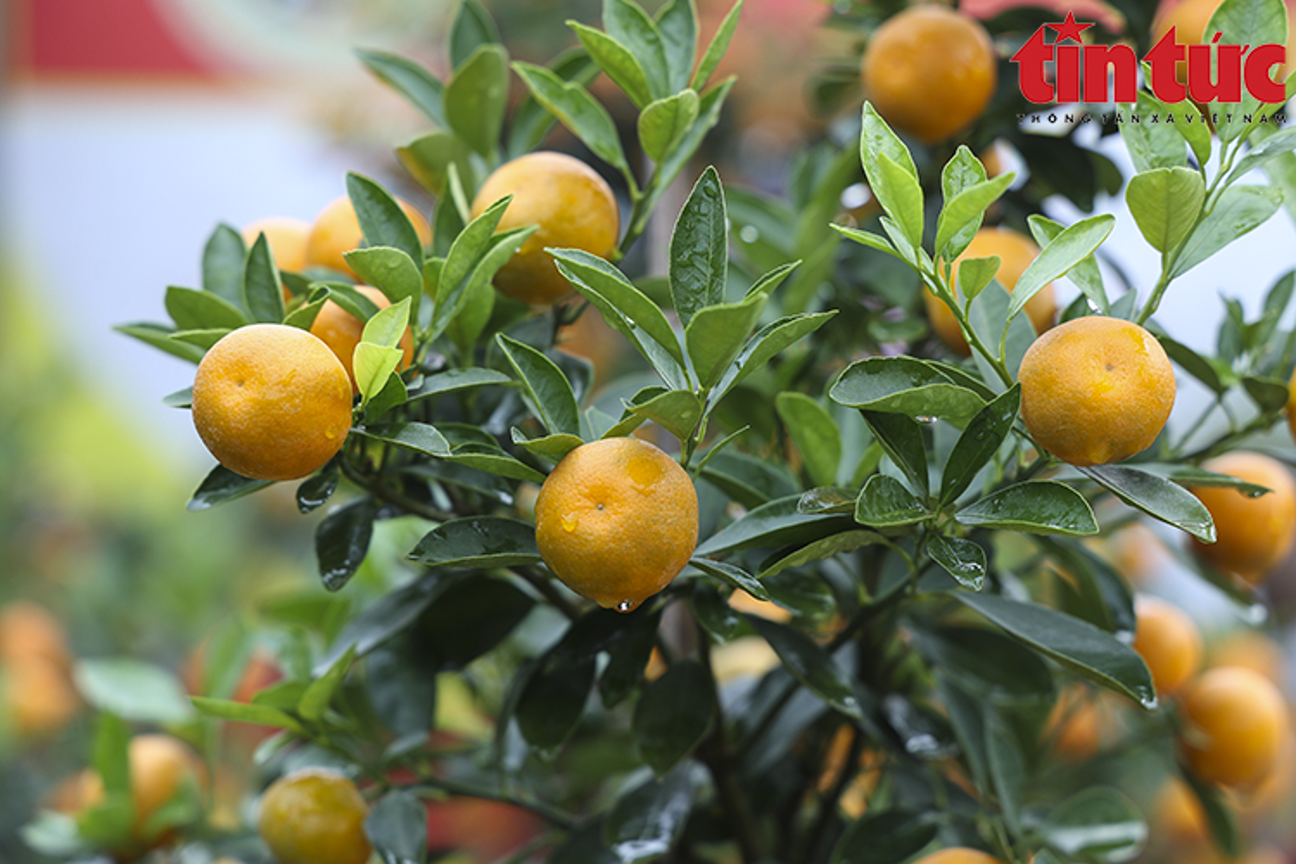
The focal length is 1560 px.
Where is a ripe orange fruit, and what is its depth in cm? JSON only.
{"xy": [617, 520], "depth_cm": 36.0}
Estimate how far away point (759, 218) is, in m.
0.559
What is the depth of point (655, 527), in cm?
36.2
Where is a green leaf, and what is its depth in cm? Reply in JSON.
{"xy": [1068, 643], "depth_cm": 42.7}
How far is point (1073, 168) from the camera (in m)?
0.523
